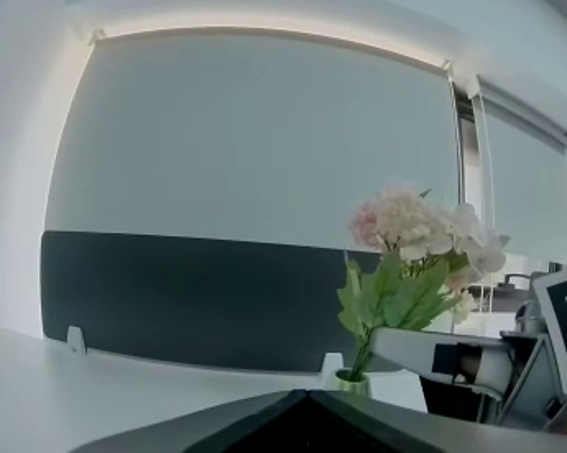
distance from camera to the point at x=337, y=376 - 19.0 cm
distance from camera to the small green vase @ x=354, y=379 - 18.2 cm
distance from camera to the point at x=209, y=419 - 7.0 cm
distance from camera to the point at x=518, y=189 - 71.9 cm
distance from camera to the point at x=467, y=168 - 80.1 cm
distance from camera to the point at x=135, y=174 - 62.3 cm
